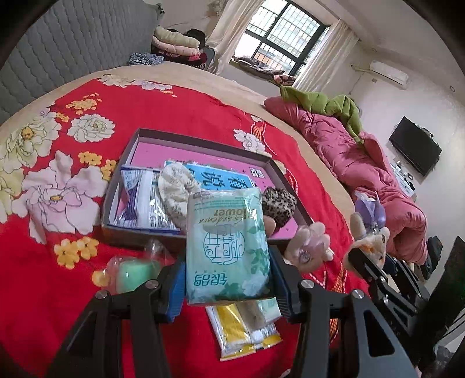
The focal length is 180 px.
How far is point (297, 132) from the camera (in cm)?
96.7
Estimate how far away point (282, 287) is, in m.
0.077
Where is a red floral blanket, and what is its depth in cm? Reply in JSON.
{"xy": [189, 116], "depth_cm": 43.2}
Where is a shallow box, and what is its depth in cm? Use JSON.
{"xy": [203, 142], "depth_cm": 33.7}
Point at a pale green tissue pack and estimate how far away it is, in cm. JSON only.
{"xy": [228, 247], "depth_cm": 10.0}
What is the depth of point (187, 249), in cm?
10.0
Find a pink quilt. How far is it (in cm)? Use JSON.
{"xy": [363, 169], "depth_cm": 66.4}
